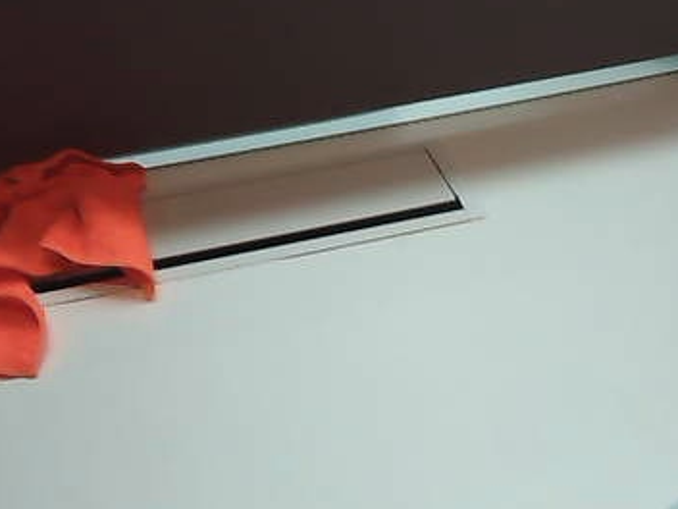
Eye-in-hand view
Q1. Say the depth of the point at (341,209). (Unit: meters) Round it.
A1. around 0.62m

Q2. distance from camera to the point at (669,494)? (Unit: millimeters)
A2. around 394mm

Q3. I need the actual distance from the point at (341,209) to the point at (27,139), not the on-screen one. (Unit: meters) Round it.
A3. around 0.23m

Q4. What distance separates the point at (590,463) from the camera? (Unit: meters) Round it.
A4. around 0.41m

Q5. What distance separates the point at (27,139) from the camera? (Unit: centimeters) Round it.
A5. around 65cm

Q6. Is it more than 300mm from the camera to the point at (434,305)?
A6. yes

